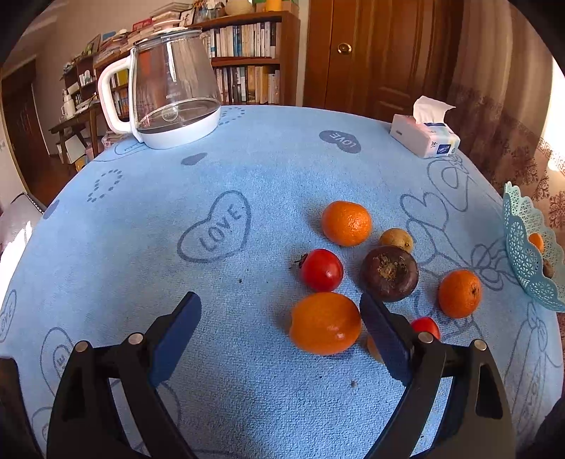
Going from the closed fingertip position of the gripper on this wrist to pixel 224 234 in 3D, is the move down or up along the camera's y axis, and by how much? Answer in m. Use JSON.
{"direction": "up", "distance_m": 0.034}

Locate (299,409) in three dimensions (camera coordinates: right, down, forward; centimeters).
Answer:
(1.1, 9.9, 9.3)

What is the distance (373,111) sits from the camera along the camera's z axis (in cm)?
99.9

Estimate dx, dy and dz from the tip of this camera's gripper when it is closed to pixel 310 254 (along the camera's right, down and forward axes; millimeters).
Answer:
(20, -21, 10)

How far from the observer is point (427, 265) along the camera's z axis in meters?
0.157

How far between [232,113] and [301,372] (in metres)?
0.410

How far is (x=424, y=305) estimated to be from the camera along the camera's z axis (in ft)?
0.441

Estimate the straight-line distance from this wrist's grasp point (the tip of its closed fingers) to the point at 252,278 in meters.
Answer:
0.027

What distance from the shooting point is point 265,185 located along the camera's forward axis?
21.5 centimetres

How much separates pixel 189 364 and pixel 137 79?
0.358m

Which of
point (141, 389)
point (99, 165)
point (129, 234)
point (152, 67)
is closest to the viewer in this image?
point (141, 389)

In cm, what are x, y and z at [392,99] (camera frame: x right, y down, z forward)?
(61.5, -73.2, 91.1)

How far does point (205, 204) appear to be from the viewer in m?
0.194

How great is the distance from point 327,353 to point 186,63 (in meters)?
0.368

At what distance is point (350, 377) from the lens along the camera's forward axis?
0.104 metres

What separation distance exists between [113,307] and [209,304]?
0.261 ft

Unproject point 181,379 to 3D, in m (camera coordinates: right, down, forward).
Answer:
(-0.059, 0.088, 0.099)

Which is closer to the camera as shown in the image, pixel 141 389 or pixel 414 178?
pixel 141 389

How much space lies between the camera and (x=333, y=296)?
0.112 m

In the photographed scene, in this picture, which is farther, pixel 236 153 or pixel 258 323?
pixel 236 153

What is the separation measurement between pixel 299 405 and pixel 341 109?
1.297 metres

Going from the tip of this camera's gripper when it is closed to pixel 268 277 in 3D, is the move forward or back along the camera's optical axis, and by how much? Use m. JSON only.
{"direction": "forward", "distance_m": 0.020}

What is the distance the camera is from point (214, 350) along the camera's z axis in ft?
0.374

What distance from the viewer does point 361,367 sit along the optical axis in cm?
10.9

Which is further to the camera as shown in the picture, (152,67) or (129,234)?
(152,67)

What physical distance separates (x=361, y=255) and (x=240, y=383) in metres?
0.129

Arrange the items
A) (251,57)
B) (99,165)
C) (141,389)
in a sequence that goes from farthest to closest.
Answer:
(251,57)
(99,165)
(141,389)
